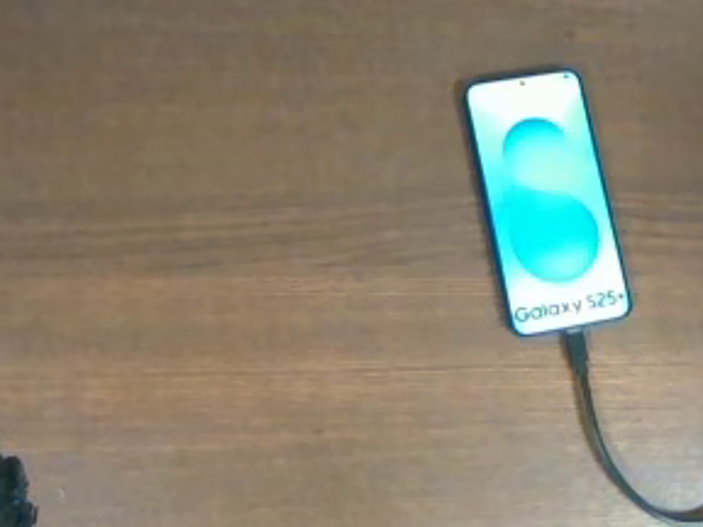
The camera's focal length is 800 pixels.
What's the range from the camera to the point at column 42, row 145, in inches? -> 18.6 inches
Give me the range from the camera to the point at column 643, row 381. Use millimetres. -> 471 millimetres
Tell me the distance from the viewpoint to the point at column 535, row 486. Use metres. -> 0.459 metres
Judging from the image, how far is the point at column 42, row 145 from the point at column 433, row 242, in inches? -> 9.3 inches
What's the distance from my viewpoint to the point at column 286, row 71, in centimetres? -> 48.8 centimetres
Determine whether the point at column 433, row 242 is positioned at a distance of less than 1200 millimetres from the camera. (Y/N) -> Y
